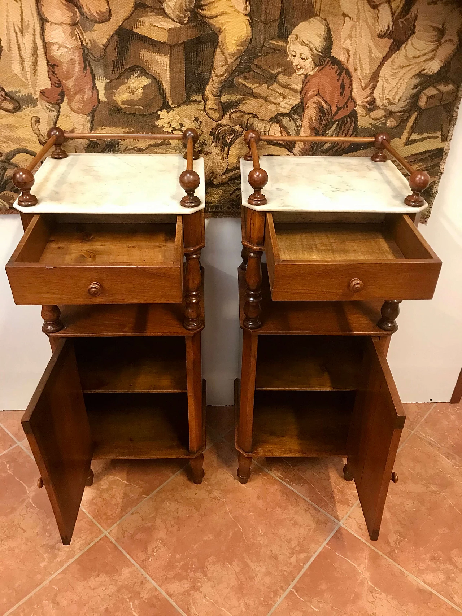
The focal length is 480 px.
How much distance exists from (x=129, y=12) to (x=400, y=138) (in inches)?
29.9

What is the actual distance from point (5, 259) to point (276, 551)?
3.91 feet

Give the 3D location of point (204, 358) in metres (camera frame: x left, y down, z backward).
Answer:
(0.10, 0.19, -1.75)

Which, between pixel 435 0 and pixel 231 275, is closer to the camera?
pixel 435 0

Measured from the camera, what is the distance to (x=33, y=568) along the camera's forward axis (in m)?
1.35

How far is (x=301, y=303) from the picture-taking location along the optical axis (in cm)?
134

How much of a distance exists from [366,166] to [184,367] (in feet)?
2.49

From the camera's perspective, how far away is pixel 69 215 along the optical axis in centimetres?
130

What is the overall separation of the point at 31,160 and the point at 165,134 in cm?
37

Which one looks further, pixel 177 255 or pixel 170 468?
pixel 170 468

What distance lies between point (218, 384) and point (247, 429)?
0.43 m

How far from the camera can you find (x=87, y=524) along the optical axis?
1463mm

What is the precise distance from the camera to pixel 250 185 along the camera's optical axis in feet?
3.53

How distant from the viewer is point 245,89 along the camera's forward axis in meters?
1.24

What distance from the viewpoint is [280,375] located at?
1.40m

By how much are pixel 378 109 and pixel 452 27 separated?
0.24 m

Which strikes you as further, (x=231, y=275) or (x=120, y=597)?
(x=231, y=275)

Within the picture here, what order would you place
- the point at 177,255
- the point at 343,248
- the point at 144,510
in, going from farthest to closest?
the point at 144,510 → the point at 343,248 → the point at 177,255

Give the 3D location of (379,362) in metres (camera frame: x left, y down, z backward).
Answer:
(-0.36, 0.13, -1.17)

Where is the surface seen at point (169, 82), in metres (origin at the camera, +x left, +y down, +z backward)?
(0.16, -0.57, -1.23)

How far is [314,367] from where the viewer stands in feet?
4.67

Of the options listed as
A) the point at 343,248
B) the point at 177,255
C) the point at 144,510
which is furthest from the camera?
the point at 144,510

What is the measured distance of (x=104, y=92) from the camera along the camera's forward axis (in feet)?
4.03
